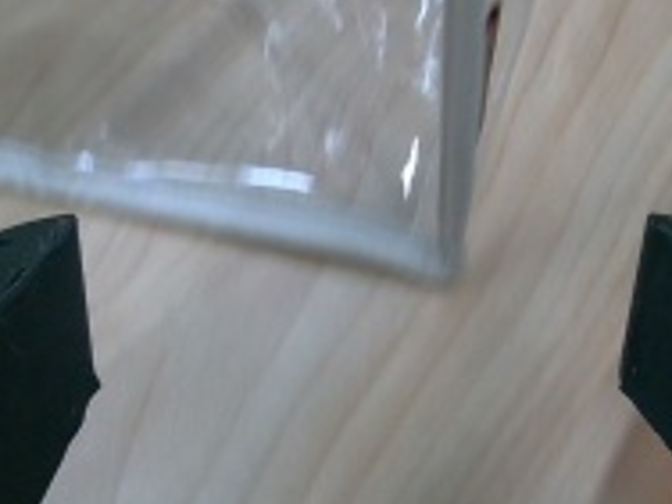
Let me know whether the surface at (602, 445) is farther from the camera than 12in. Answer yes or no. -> No
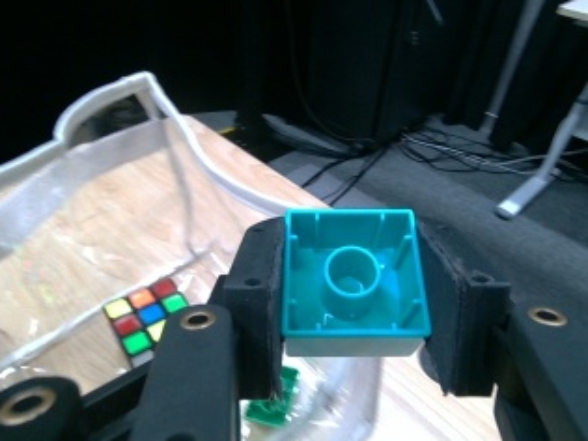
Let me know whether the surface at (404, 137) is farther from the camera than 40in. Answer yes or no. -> Yes
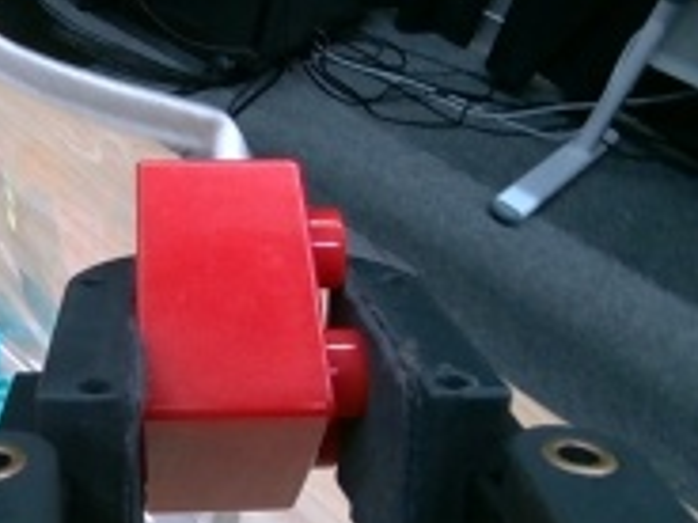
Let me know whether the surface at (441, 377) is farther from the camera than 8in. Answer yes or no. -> No
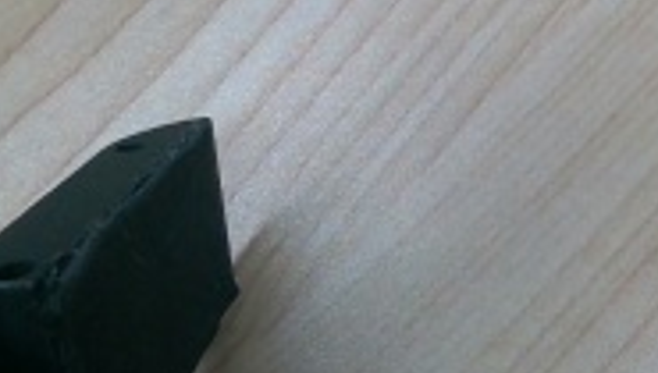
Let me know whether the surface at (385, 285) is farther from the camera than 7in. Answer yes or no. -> No
